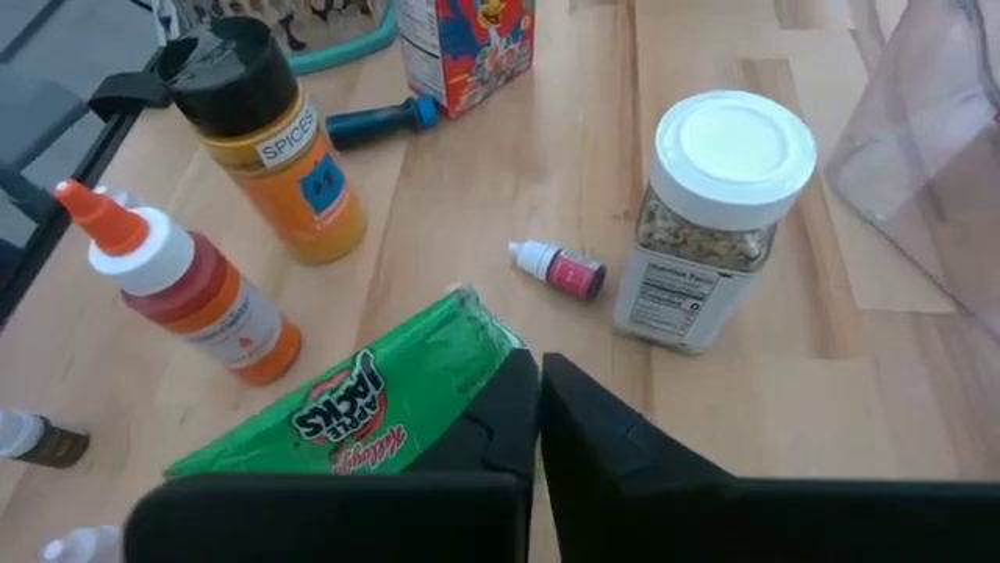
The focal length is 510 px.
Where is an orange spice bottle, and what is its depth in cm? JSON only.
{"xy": [224, 71], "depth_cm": 17.7}
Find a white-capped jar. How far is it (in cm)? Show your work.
Position in the image: (735, 158)
Opposite edges: (644, 196), (772, 241)
Span in pixels = sqrt((772 - 644)^2 + (241 - 196)^2) = 136 px
Actual span ≈ 3.9 cm
Distance from the camera = focal length * actual span / span in pixels = 510 * 3.9 / 136 = 14.6 cm
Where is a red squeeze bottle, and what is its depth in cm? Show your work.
Position in the image: (185, 288)
Opposite edges: (147, 318), (200, 235)
Span in pixels = sqrt((200 - 147)^2 + (318 - 235)^2) = 98 px
Actual span ≈ 3.4 cm
Distance from the camera = focal length * actual span / span in pixels = 510 * 3.4 / 98 = 17.7 cm
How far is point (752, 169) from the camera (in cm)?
13.9
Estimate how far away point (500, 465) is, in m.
0.060
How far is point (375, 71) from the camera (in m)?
0.340
